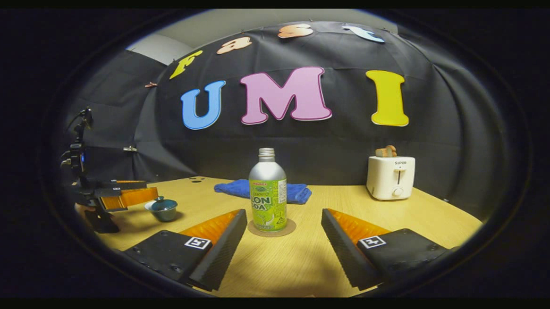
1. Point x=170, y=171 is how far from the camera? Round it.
Roughly 68 centimeters.
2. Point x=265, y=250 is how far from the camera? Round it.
Roughly 20 centimeters.
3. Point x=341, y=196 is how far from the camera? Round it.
Roughly 45 centimeters.
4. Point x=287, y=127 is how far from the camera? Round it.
Roughly 59 centimeters.
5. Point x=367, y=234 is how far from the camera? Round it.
Roughly 8 centimeters.
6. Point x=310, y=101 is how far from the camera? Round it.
Roughly 54 centimeters.
